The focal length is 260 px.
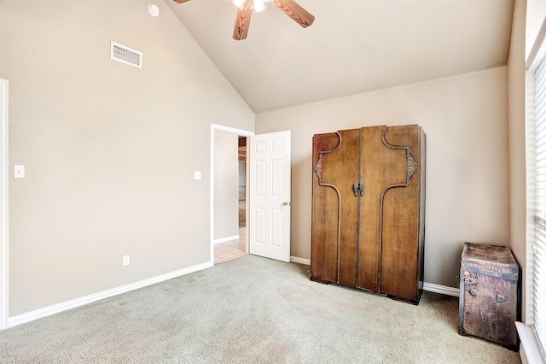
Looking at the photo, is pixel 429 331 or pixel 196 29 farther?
pixel 196 29

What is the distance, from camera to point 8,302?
2.28 m

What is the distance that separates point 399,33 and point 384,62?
1.22 feet

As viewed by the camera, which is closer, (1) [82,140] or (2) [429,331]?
(2) [429,331]

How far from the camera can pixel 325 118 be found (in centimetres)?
387

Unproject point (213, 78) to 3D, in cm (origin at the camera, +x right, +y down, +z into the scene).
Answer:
(-90, -158, 395)

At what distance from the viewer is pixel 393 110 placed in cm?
330

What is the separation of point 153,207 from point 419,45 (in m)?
3.56

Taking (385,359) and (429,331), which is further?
(429,331)

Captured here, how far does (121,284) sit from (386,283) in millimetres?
2990

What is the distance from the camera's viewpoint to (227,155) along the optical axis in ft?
18.8

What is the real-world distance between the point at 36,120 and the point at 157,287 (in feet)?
7.05

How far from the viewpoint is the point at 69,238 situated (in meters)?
2.62

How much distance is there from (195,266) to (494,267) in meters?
3.36

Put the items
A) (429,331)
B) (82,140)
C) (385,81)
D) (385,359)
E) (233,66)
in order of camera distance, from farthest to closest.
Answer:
(233,66), (385,81), (82,140), (429,331), (385,359)

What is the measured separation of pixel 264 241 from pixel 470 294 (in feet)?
9.34

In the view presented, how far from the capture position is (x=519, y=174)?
2.14m

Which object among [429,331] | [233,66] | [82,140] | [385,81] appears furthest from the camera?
[233,66]

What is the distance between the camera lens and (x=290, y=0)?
1.93 meters

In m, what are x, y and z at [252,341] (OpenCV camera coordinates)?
(-0.17, 1.28, 2.09)

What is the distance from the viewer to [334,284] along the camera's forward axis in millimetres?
3227

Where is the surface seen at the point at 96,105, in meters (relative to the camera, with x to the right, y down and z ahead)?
(-1.89, -0.82, 2.78)

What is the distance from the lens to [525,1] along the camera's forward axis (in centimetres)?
189
